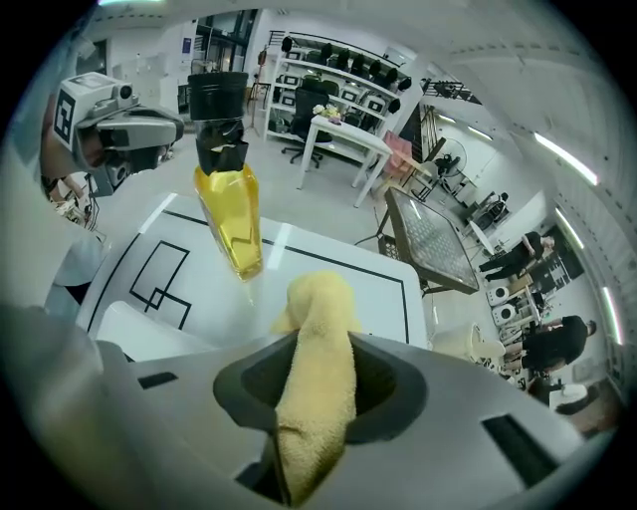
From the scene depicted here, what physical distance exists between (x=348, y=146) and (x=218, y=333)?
3606 millimetres

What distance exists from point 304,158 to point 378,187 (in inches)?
58.91

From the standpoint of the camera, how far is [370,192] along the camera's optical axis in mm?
2224

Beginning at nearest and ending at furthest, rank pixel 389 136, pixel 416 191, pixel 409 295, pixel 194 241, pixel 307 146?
pixel 194 241 → pixel 409 295 → pixel 307 146 → pixel 389 136 → pixel 416 191

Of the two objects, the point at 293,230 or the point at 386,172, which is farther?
the point at 386,172

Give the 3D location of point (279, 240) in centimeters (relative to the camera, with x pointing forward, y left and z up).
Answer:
(24.5, 7.2, 2.8)

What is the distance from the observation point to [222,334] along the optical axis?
0.492ft

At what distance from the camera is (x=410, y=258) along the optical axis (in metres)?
0.561

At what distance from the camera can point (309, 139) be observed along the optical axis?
4.085ft

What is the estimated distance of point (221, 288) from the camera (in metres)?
0.178

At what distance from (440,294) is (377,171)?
5.160ft

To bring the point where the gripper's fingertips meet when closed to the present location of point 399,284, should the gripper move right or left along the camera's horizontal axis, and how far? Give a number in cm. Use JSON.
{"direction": "right", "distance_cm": 15.8}

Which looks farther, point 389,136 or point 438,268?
point 389,136

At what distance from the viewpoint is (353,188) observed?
212.5 cm

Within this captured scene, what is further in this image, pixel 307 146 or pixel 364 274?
pixel 307 146

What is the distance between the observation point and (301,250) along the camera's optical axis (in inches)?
9.72

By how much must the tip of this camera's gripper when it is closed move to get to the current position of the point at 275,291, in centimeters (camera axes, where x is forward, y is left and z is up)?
(9.4, 5.8, 0.6)

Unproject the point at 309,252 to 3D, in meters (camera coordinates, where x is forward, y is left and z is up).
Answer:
(0.250, 0.022, 0.008)

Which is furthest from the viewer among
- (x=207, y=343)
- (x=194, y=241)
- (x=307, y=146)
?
(x=307, y=146)

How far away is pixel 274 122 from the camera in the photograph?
6.653ft

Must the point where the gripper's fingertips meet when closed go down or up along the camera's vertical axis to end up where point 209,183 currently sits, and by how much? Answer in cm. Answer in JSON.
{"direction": "up", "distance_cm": 10.8}

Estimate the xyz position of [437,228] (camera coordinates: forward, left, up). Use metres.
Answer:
(0.818, -0.738, 0.184)

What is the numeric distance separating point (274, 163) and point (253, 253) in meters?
2.269

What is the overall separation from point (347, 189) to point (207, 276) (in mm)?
2187

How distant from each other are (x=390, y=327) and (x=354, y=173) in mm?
2758

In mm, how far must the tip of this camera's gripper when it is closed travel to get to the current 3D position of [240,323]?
114

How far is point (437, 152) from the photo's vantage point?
12.570ft
